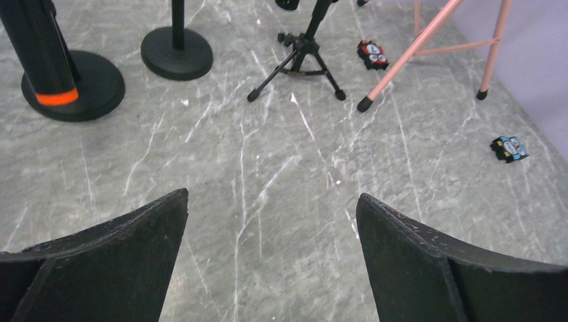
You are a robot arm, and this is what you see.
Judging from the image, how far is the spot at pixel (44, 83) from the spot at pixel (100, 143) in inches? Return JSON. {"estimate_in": 4.6}
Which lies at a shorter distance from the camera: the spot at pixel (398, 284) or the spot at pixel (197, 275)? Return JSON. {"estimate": "spot at pixel (398, 284)"}
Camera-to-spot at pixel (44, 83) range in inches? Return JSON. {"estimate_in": 10.3}
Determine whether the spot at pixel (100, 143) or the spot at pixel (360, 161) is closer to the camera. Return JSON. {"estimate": "spot at pixel (100, 143)"}
